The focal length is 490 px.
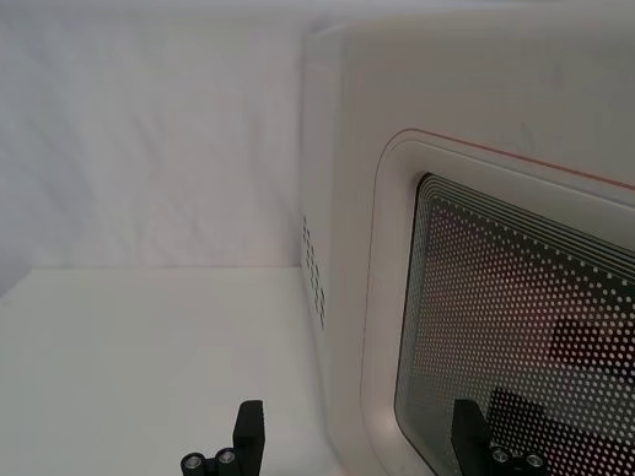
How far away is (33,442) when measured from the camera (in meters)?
0.32

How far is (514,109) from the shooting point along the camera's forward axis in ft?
0.44

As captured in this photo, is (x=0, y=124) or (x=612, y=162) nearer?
(x=612, y=162)

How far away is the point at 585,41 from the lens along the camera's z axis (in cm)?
10.8

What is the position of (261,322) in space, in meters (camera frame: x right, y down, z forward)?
(-0.054, 0.082, 0.473)

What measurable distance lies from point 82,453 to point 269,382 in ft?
0.45

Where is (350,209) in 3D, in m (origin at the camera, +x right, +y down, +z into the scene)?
(0.016, -0.014, 0.231)

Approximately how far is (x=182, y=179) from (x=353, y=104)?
0.36 metres

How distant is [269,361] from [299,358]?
1.00 inches

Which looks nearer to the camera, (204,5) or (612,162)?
(612,162)

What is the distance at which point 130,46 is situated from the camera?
47.9 centimetres

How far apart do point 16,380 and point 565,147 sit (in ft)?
1.35

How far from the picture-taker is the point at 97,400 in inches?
14.25

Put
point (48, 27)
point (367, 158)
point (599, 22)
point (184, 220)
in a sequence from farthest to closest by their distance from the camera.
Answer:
point (184, 220)
point (48, 27)
point (367, 158)
point (599, 22)

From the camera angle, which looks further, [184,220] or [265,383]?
[184,220]

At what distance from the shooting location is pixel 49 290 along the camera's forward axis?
0.51 metres

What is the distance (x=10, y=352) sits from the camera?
16.08 inches

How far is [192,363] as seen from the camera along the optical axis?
407 mm

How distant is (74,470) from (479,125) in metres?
0.31

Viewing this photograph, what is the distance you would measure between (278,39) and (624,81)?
0.43 m

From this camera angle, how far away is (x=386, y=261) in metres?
0.23

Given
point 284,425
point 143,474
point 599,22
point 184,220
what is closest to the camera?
point 599,22

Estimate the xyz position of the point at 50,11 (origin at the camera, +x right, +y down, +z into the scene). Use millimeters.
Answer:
(-248, -211, 462)
